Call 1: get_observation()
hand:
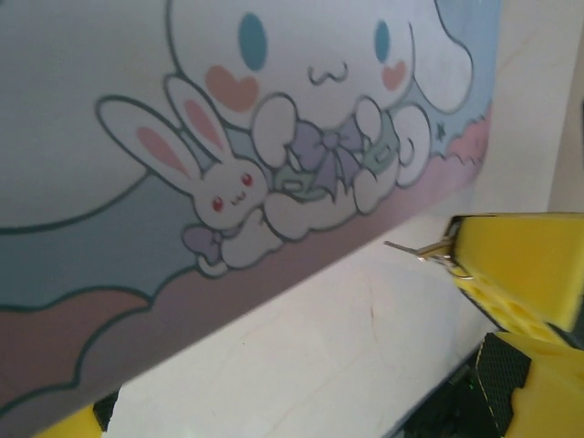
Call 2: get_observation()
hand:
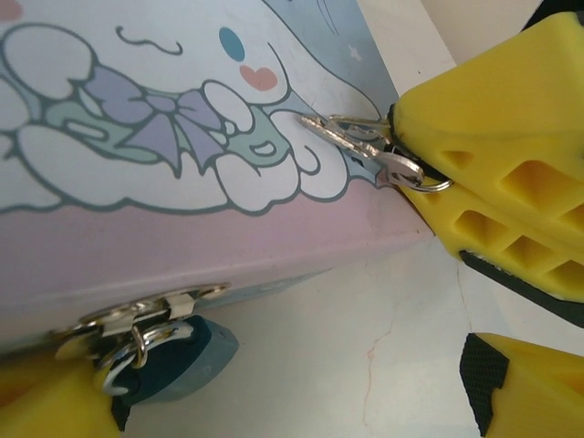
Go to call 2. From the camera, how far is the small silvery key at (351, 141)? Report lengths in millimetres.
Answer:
78 mm
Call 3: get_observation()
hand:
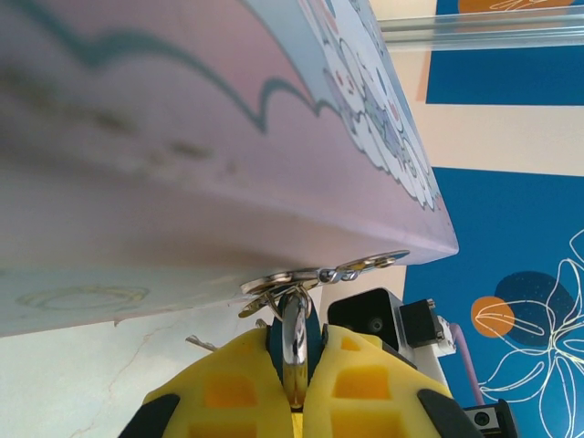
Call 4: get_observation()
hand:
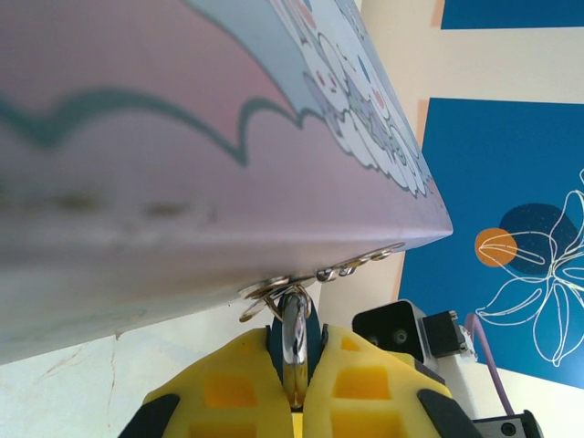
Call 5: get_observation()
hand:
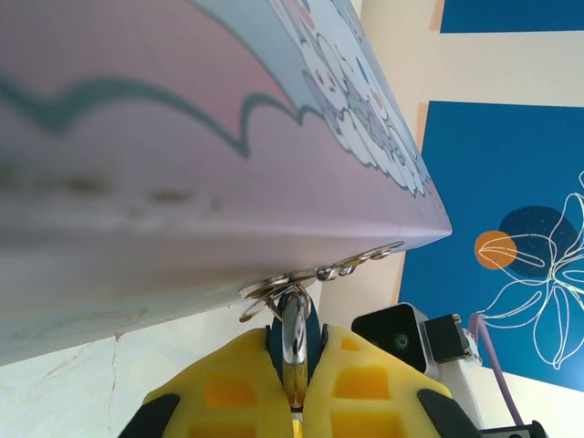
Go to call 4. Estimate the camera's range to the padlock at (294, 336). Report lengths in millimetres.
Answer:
73 mm
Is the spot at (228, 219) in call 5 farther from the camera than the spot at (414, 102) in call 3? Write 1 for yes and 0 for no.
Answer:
0
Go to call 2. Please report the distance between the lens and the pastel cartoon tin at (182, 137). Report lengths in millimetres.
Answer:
55 mm
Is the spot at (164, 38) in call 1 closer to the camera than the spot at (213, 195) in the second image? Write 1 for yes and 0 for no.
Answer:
0
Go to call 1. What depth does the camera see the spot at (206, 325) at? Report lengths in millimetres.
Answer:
142 mm
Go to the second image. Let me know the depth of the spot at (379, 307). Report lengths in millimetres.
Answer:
185 mm
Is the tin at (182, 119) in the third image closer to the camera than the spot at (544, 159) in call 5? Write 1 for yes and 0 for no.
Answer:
1
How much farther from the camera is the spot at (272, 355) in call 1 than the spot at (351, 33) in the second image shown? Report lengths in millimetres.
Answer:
69 mm
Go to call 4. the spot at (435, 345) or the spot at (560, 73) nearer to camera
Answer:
the spot at (435, 345)
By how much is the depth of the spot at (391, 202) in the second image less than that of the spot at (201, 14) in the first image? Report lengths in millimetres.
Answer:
40 mm
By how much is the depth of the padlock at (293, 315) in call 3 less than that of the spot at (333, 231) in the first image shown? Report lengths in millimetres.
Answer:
116 mm
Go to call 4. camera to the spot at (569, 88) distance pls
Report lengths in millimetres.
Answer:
525 mm
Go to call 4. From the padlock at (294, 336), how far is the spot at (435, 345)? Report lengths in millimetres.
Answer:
163 mm
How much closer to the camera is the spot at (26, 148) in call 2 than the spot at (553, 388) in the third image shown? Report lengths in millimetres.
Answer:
465 mm
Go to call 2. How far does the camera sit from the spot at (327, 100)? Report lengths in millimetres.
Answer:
84 mm
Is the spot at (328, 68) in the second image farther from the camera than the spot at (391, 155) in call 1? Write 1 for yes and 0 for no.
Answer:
0
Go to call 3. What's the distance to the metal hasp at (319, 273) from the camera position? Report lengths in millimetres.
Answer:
102 mm
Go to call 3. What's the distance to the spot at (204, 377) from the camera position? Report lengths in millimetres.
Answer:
68 mm
